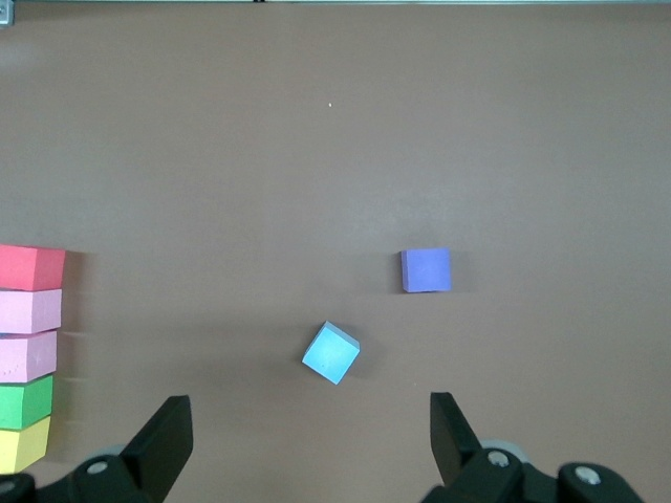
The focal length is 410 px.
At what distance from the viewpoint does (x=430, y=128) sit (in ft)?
2.07

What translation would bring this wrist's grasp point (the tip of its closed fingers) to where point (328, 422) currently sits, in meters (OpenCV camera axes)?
(-0.004, 0.203, 0.461)

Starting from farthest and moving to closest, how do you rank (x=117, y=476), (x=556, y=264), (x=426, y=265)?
(x=556, y=264) → (x=426, y=265) → (x=117, y=476)

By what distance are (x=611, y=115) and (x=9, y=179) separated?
3.127 feet

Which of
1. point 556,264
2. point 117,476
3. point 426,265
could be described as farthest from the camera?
point 556,264

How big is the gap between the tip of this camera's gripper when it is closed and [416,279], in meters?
0.42

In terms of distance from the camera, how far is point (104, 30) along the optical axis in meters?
0.64

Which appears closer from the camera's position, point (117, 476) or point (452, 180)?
point (117, 476)

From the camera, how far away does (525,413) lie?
620mm

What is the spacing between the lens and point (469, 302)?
625 mm

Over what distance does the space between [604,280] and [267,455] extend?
0.59 metres

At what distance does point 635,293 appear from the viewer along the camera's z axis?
0.62 meters

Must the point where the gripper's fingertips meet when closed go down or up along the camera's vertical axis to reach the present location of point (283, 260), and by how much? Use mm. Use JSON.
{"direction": "up", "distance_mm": 49}

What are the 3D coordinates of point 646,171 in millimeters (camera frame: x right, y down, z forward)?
(478, -127, 622)

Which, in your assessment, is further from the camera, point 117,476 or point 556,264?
point 556,264

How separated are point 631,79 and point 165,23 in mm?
739

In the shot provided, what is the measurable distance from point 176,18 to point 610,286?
2.629ft

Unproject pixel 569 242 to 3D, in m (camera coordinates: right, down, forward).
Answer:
(0.359, -0.016, 0.624)

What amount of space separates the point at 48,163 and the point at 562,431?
907mm

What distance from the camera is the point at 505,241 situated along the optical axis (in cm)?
62.6

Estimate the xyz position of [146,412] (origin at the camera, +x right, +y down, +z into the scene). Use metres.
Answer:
(-0.300, 0.250, 0.631)

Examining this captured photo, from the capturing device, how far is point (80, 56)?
0.64m

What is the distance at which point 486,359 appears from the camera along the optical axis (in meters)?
0.62

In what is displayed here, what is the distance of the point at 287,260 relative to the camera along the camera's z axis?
2.069 feet

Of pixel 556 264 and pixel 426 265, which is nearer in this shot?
pixel 426 265

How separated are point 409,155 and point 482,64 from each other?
185mm

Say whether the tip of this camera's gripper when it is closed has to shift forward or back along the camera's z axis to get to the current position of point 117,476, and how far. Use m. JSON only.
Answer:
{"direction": "back", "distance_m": 0.065}
